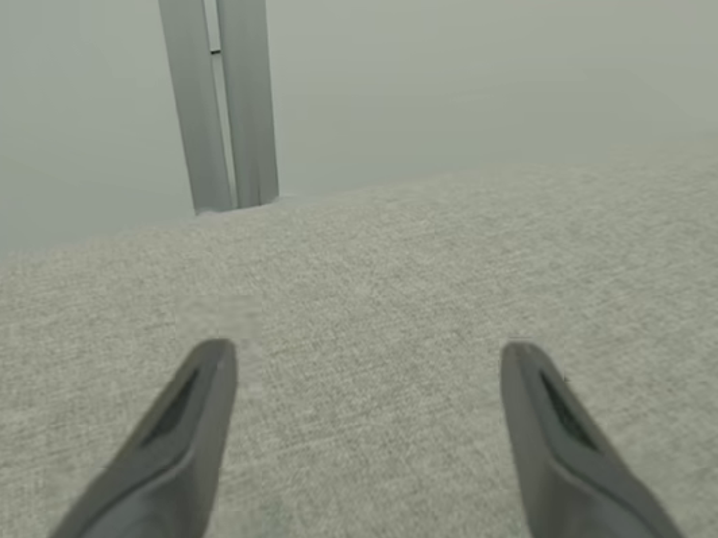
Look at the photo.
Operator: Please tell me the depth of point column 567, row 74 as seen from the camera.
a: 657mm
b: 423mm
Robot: a
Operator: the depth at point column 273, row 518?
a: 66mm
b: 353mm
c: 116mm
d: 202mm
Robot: c
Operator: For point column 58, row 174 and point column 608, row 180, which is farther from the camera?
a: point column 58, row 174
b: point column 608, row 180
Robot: a
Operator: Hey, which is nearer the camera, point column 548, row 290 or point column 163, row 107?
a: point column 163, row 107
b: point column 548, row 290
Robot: b
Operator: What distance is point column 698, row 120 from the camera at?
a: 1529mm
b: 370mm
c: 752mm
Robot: c
